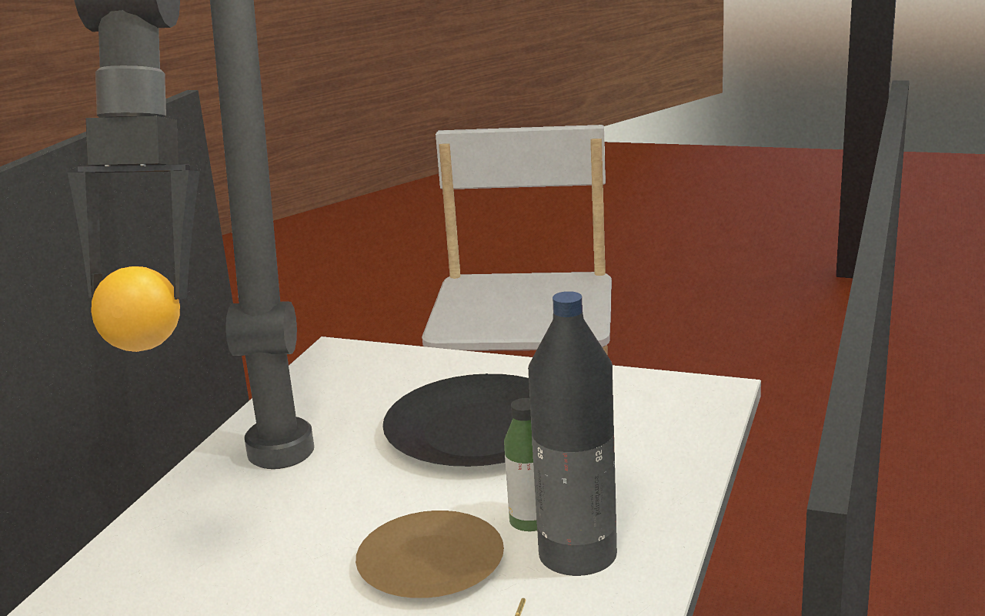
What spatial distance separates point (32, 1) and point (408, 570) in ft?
11.752

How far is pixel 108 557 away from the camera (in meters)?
1.356

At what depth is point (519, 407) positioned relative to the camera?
4.283ft

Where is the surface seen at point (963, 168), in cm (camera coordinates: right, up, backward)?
(207.4, 61.6, -512.5)

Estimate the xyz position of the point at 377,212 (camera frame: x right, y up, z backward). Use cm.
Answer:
(-50.2, 41.8, -507.9)

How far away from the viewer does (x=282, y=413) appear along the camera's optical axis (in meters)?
1.506

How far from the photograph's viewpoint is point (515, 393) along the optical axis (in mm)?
1644

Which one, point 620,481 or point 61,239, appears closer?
point 620,481

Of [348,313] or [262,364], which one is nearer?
[262,364]

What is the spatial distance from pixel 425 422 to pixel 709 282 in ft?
8.742

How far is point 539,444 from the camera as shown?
4.018 feet

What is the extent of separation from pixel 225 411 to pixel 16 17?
2829mm

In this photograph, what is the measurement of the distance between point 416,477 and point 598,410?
0.364 meters

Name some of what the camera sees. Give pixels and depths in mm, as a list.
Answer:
- bottle [573,444]: 1201 mm

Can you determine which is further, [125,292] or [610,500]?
[610,500]

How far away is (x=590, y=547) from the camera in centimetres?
125.4

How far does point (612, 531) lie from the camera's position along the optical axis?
1270 millimetres

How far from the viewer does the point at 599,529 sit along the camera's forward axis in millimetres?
1249
